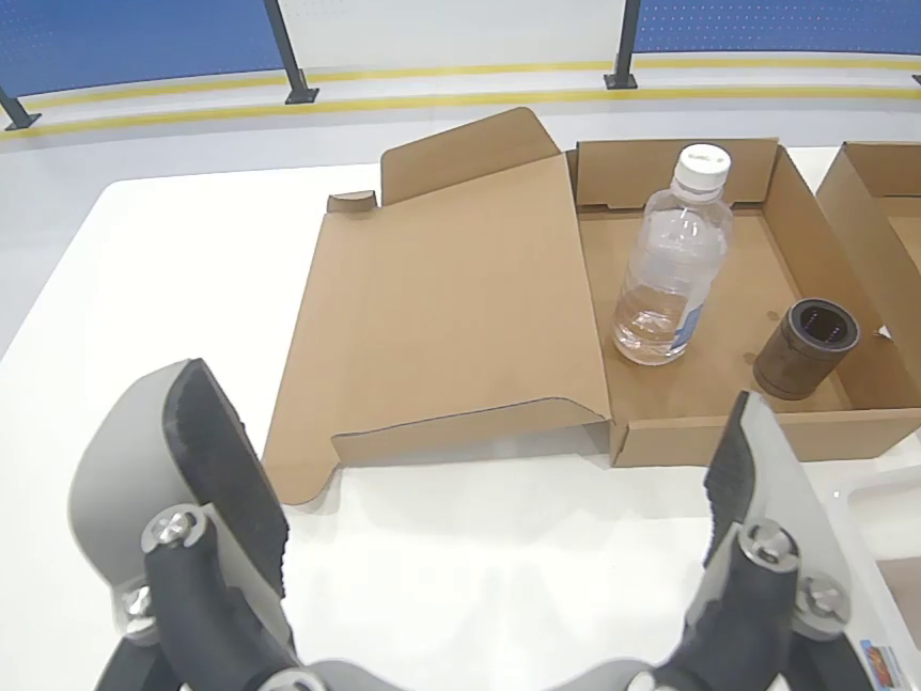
how wide would u say the bottle is
In cm, please.
Answer: About 5.6 cm
I want the one farther from the camera, the cardboard box located at (x=917, y=217) or the dark cylindrical bearing located at (x=816, y=331).
Answer: The cardboard box
Find the distance between the bottle and the camera. In cm, please.
Answer: About 32.5 cm
